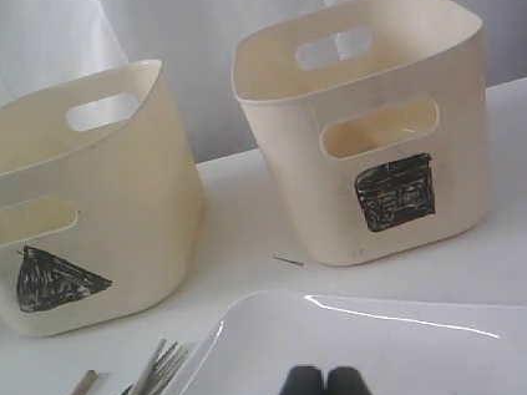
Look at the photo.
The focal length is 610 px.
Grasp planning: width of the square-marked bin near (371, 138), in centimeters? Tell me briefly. 13.6 cm, roughly.
